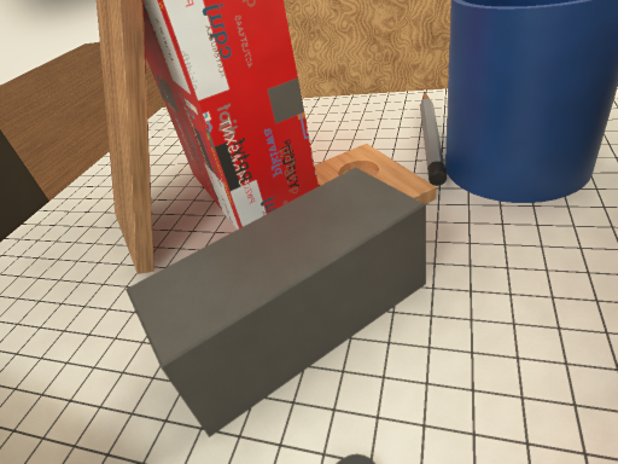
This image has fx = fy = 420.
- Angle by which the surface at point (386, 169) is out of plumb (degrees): 90 degrees
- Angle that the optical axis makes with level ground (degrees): 38 degrees
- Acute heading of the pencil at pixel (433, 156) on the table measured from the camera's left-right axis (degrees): 81 degrees
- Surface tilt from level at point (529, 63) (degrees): 90 degrees
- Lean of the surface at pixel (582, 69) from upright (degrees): 0 degrees
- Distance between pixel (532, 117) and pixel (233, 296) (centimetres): 15.9 cm
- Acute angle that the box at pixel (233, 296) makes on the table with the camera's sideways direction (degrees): 34 degrees
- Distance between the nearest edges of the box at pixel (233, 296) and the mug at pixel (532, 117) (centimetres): 6.9 cm
